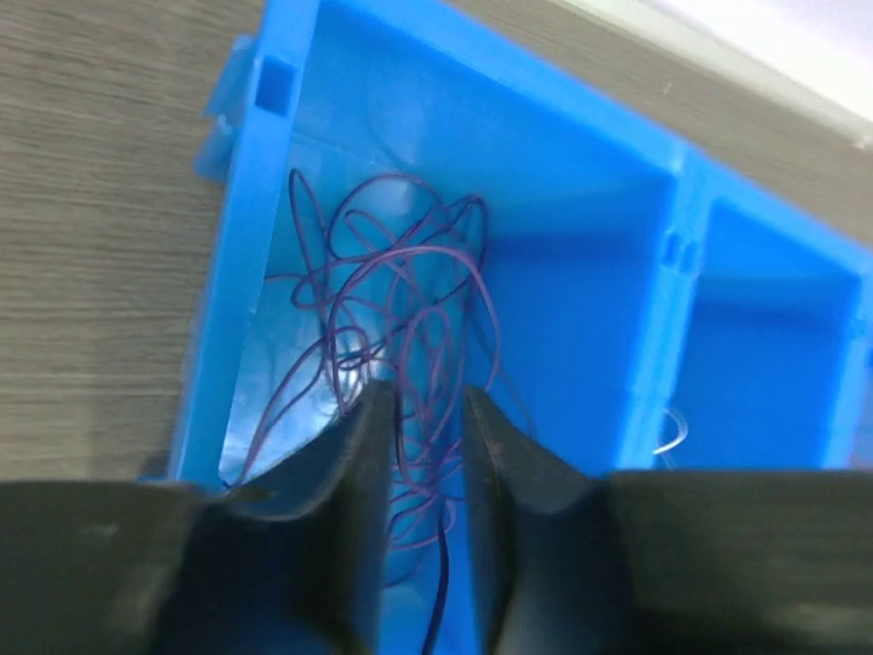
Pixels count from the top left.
Compute the distance from the fingertips to the bright blue bin at 347,92. Measure in centimetres. Round it. Don't use digits.
ten centimetres
